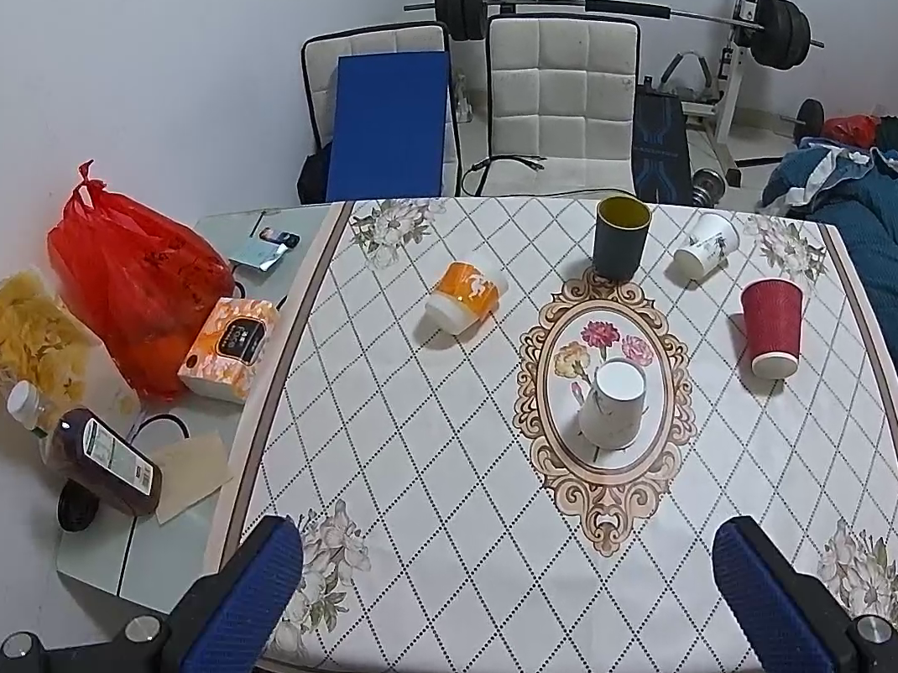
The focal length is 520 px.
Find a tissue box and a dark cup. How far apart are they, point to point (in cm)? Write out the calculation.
Tissue box: pixel (229, 348), depth ≈ 58.7 cm
Dark cup: pixel (621, 237), depth ≈ 62.1 cm
Difference in the image plane ≈ 51.4 cm
Depth difference = 62.1 - 58.7 = 3.4 cm
Distance = √(difference in the image plane² + depth difference²) = √(51.4² + 3.4²) = 51.5 cm
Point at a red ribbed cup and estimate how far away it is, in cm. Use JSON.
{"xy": [772, 327], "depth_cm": 56.6}
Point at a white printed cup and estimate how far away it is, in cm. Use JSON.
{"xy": [707, 246], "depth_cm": 65.4}
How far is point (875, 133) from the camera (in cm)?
180.1
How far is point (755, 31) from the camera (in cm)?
157.2
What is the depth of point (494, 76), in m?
1.19
